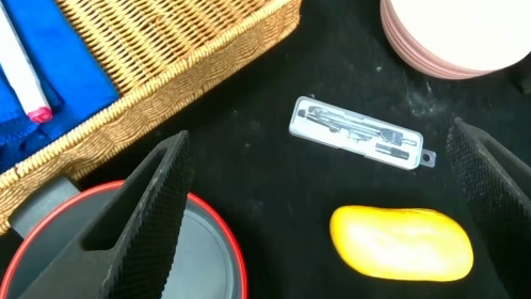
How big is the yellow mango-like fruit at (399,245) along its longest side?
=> 4.4in
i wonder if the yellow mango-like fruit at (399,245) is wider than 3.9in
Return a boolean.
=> false
